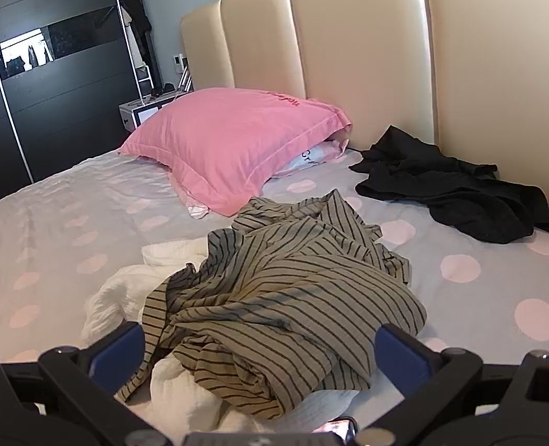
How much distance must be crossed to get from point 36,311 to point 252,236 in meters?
0.443

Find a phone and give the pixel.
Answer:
[338, 428]

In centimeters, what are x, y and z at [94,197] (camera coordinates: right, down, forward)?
(-52.4, -7.8, 106.9)

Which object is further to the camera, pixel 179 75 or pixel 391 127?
pixel 179 75

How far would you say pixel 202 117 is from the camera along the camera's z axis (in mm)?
1010

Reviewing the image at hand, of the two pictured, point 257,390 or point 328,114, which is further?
point 328,114

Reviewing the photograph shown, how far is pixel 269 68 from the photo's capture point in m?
1.165

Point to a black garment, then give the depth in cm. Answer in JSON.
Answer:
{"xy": [455, 191], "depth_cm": 64.3}

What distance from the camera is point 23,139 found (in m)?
1.964

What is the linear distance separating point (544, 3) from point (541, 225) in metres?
0.375

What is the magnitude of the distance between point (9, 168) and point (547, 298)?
2.521 m

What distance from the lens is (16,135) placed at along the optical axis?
76.31 inches

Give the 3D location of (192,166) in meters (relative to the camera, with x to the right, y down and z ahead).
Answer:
(-0.199, -0.138, 0.945)

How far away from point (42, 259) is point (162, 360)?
567mm

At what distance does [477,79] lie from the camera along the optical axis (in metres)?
0.621

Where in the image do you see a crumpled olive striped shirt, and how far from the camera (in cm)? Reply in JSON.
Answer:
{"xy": [283, 300], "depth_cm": 37.4}

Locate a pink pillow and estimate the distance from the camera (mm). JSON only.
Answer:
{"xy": [237, 139], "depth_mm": 905}

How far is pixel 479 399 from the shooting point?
0.264 ft

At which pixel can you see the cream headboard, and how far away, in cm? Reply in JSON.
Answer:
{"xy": [501, 56], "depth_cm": 55.8}

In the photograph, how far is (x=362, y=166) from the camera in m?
0.877

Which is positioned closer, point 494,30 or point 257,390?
point 257,390

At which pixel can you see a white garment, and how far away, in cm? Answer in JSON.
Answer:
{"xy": [117, 294], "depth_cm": 49.9}

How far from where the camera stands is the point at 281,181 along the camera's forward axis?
3.001 feet
